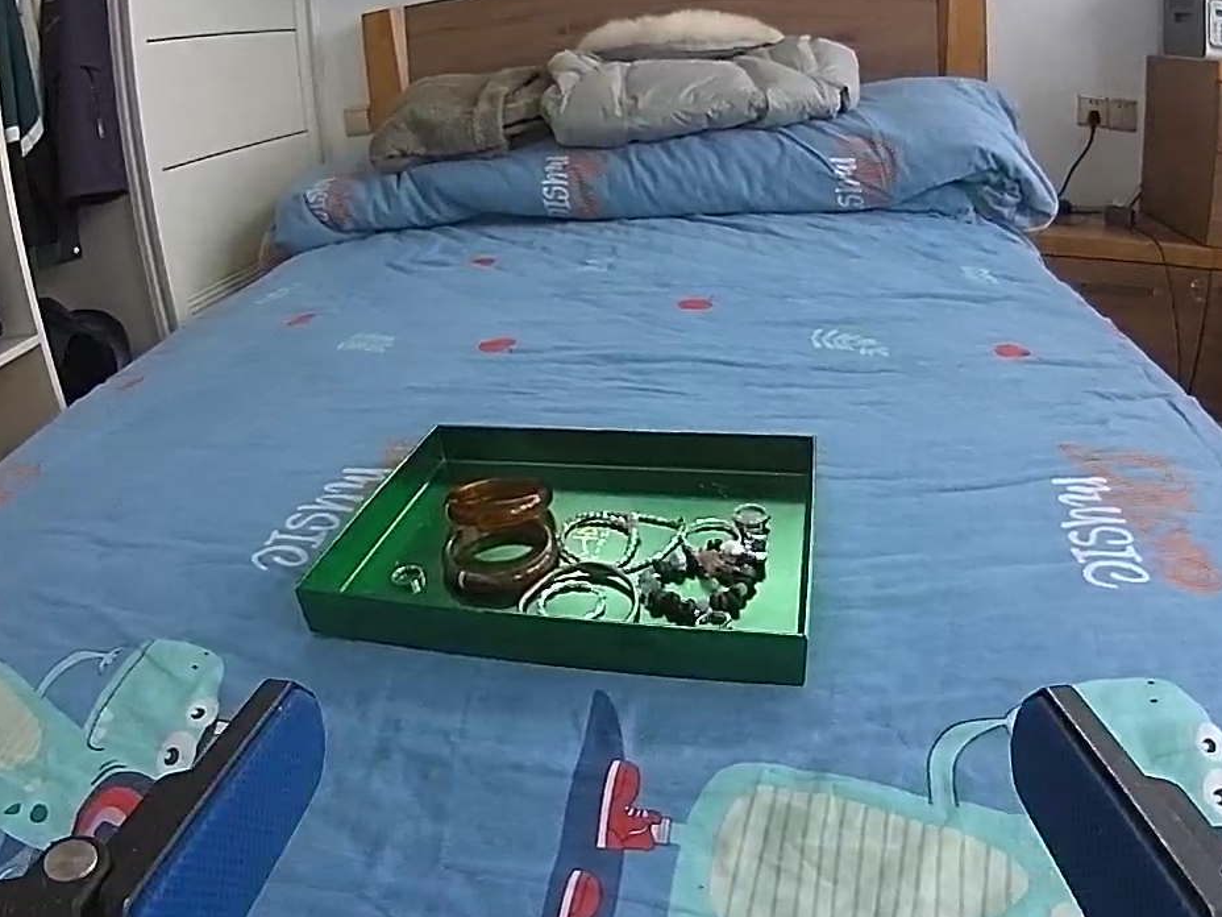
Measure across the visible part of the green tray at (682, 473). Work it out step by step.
Real span ≈ 31.0 cm
Opposite edges: (331, 543), (809, 560)
Span in the image = √((809 − 331)² + (560 − 543)²) = 478 px
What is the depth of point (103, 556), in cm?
54.7
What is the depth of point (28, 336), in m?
1.205
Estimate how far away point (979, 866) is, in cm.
29.8
